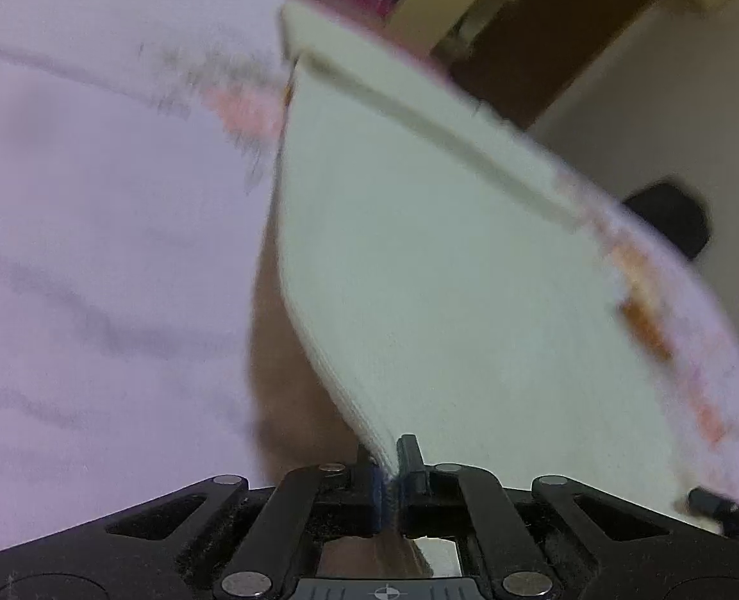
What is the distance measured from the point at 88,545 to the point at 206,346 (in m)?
0.079

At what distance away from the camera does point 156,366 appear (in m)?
0.121

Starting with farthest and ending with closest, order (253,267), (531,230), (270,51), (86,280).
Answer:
(531,230)
(270,51)
(253,267)
(86,280)

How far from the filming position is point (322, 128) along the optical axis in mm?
264

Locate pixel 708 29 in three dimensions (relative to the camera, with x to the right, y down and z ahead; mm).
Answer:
(2211, -1859, 2236)

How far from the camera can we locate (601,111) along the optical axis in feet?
9.709

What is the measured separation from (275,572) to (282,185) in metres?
0.176

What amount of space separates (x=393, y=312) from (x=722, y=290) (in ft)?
8.166

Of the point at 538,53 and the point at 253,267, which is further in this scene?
the point at 538,53

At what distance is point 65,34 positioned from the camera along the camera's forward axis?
18.7cm

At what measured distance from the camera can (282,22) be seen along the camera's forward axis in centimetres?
35.8

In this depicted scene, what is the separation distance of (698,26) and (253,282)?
3.622 m

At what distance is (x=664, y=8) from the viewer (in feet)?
8.431

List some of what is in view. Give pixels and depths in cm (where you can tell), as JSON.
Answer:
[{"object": "pink floral bedsheet", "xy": [34, 271], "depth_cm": 11.3}, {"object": "pale green cloth", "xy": [450, 284]}]

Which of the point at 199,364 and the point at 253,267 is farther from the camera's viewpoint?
the point at 253,267

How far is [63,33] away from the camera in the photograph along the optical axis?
0.187 m

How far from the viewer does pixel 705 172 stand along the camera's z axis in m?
2.171

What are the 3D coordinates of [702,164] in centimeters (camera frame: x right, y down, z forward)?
(187.7, -81.1, 219.2)
